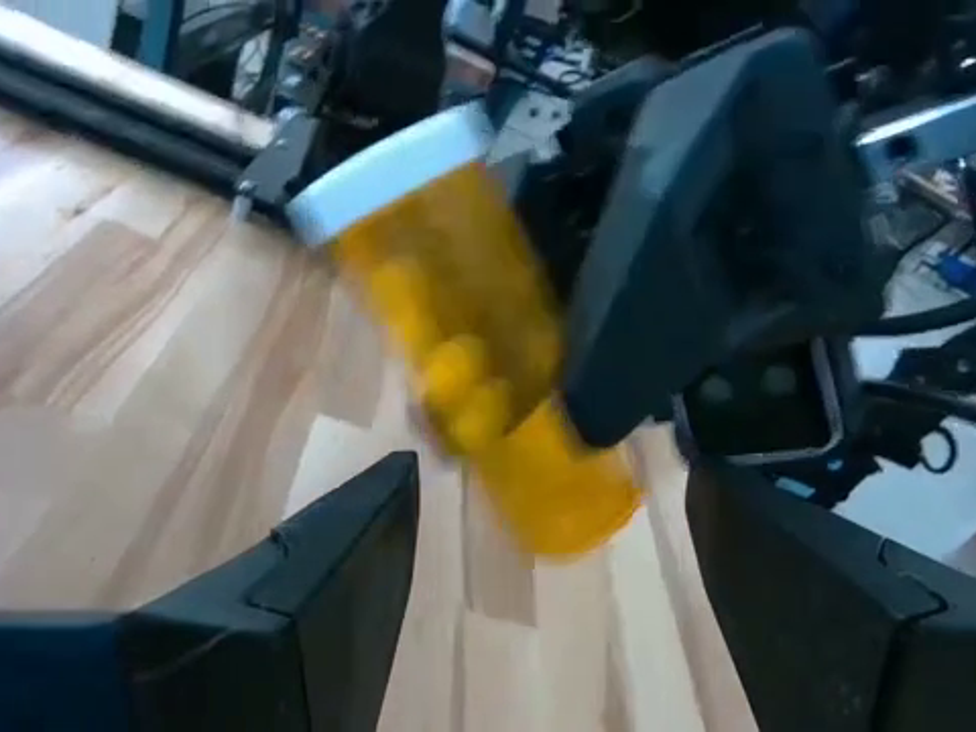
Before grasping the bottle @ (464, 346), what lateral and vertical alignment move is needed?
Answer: 1.6 centimeters to the left / 2.8 centimeters up
